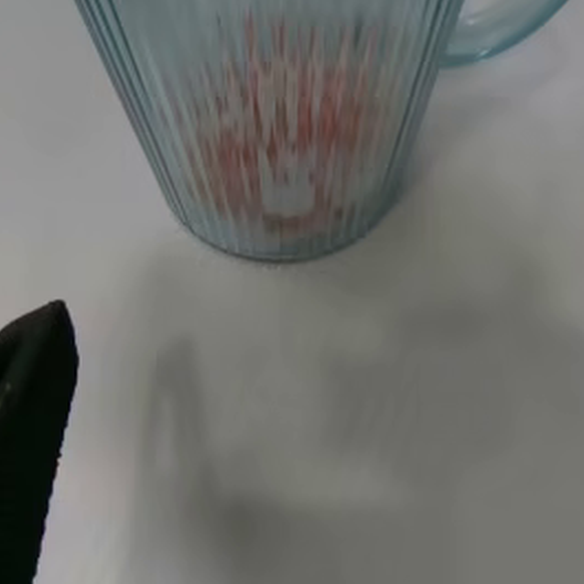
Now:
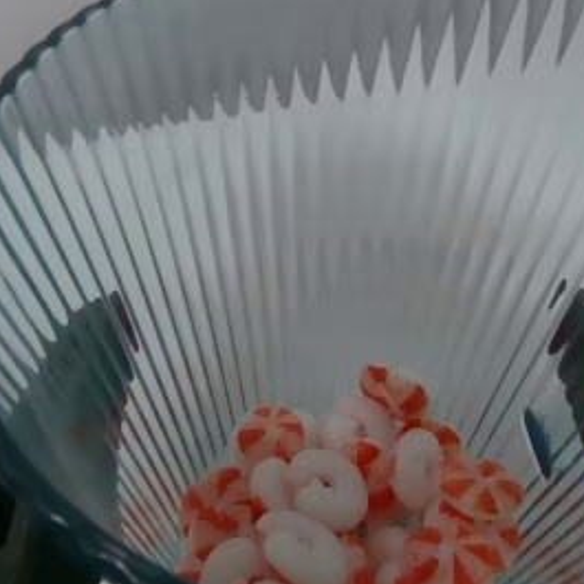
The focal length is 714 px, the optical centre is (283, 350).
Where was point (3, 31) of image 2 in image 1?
out of view
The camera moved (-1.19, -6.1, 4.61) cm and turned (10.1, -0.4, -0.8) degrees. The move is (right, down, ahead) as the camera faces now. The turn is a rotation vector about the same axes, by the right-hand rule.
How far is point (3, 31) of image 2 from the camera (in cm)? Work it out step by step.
Match in image 1: out of view, so can't triangulate
Depth by eye ≈ 23.5 cm
